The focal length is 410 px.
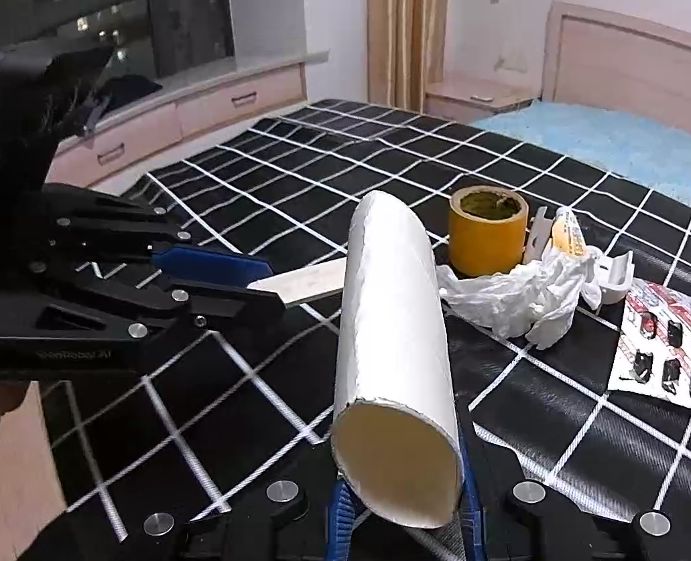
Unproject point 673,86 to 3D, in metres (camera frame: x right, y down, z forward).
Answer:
(1.313, -0.874, 1.174)

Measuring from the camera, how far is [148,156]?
1.334m

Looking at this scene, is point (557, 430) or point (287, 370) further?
point (287, 370)

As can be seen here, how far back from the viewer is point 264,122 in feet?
1.776

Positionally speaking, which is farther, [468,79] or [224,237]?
[468,79]

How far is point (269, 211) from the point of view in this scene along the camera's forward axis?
34.2 cm

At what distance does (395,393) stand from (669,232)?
0.312m

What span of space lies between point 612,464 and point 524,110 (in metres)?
1.659

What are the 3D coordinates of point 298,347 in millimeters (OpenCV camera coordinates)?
(-26, 35, 220)

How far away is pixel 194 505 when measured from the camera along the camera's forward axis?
0.509 ft

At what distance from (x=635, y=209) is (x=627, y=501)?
25.8cm

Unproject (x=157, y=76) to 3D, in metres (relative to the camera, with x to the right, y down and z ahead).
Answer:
(-1.023, -1.072, 1.816)

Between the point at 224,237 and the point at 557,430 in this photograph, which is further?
the point at 224,237

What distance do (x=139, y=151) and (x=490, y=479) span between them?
1541 mm

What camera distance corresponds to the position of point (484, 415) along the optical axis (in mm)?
170

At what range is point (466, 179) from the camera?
1.127 ft

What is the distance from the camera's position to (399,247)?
0.116 metres

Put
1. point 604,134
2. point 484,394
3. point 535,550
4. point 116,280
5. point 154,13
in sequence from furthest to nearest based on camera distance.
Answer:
point 154,13, point 604,134, point 116,280, point 484,394, point 535,550

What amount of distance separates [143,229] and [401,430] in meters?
0.163

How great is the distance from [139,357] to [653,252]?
31.5cm

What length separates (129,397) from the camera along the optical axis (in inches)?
8.21

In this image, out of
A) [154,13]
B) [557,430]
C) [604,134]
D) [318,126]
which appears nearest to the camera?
[557,430]

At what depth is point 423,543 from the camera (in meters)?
0.131
